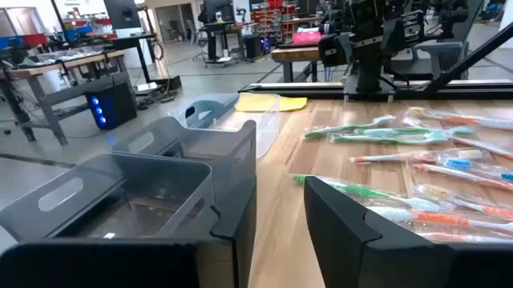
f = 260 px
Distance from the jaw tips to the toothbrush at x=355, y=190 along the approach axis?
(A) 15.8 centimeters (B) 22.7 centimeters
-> B
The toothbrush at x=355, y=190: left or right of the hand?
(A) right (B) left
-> A
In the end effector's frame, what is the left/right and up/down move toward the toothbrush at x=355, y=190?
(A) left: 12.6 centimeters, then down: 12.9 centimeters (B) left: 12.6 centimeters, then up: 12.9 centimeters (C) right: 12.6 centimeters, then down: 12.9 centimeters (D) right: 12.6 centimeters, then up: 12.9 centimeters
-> C
